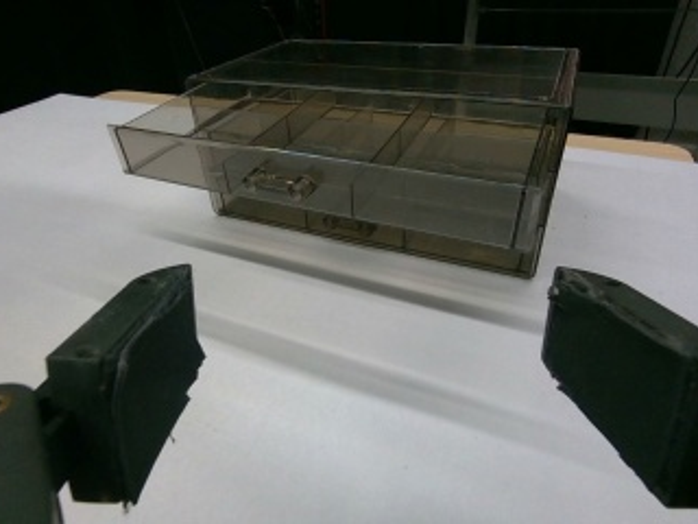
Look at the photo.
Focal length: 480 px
Q1. Range to the spot at pixel (363, 383)?
A. 1.997 m
B. 0.470 m
C. 0.228 m
D. 0.969 m
A1. C.

Q2. Range to the top drawer at pixel (304, 164)?
A. 0.217 m
B. 0.354 m
A2. A.

Q3. Range to the spot at pixel (241, 287)?
A. 0.455 m
B. 0.292 m
C. 0.709 m
D. 1.105 m
A3. B.

